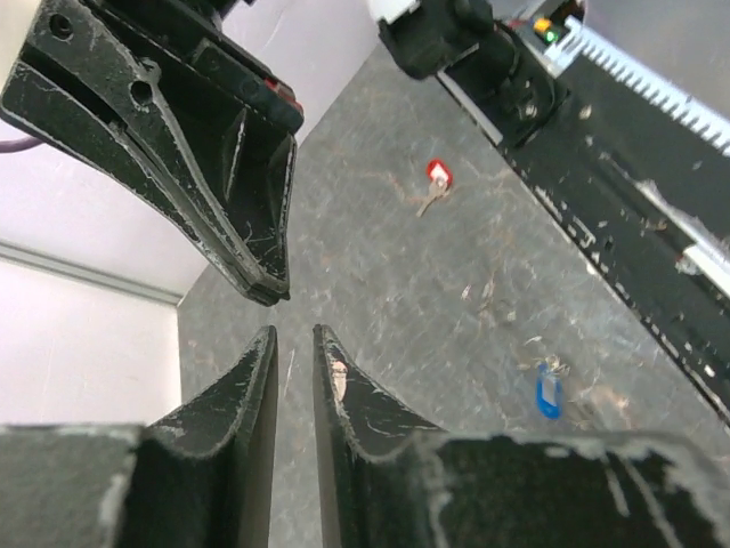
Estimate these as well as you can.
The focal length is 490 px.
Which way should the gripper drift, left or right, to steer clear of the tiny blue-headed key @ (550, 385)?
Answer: left
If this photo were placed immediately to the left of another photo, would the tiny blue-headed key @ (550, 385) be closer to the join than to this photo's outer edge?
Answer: yes
